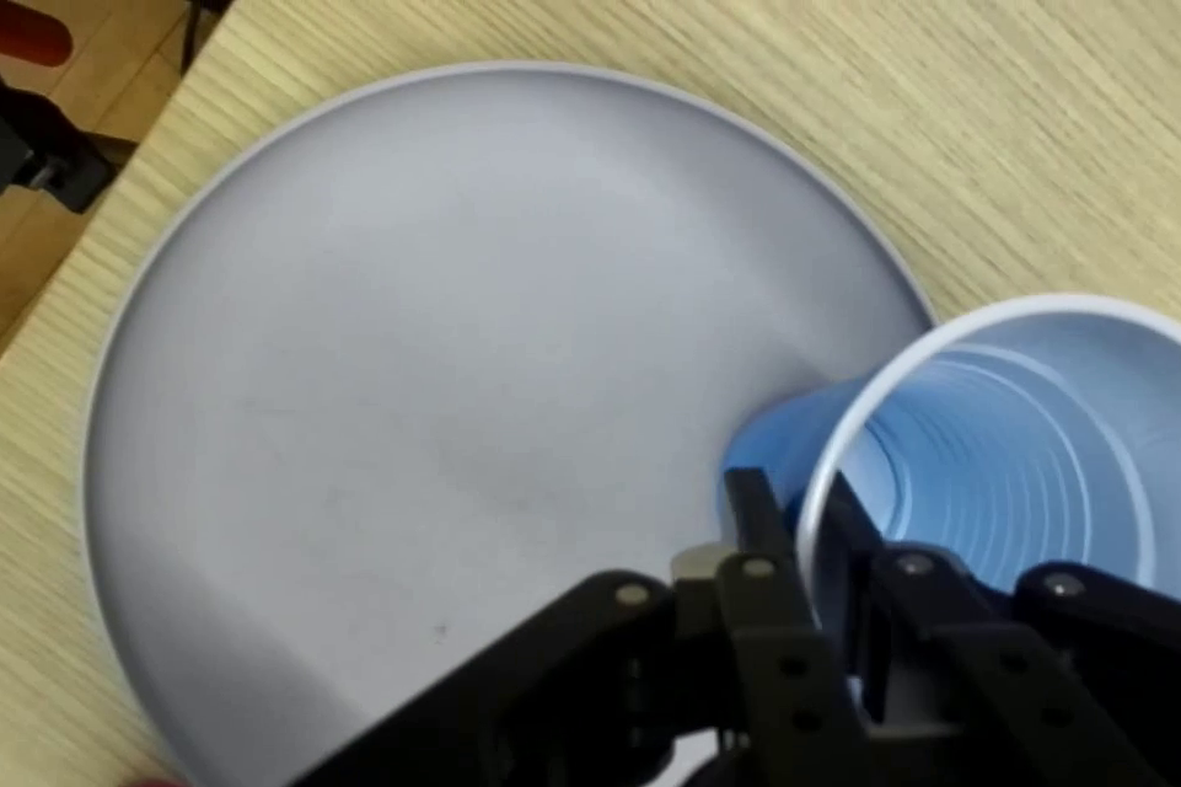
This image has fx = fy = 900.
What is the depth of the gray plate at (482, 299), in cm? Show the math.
True span ≈ 24.9 cm
Opposite edges: (94, 584), (791, 154)
Apparent span = √((791 - 94)² + (584 - 154)²) = 819 px
Distance from the camera = focal length × true span / apparent span = 900 × 24.9 / 819 = 27.4 cm
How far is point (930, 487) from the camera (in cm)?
23.7
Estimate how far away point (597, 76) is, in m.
0.24
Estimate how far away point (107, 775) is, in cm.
30.5
